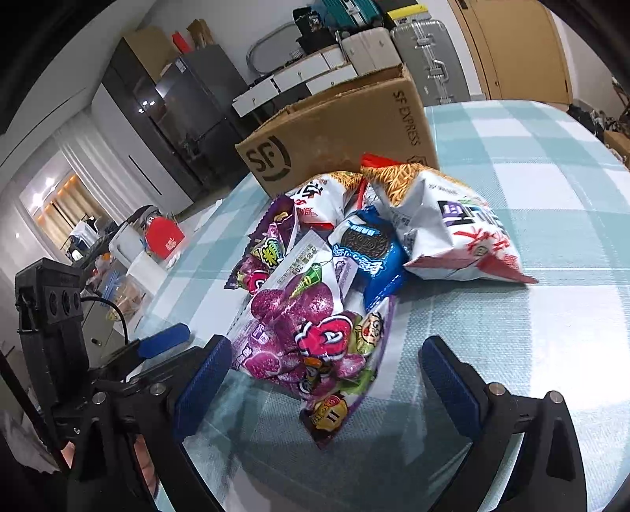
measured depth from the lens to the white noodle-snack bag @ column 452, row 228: 101 mm
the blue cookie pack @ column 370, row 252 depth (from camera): 144 mm
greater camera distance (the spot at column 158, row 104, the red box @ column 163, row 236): The spot at column 158, row 104
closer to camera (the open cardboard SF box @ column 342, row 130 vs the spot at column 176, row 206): The open cardboard SF box @ column 342, row 130
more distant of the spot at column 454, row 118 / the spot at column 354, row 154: The spot at column 454, row 118
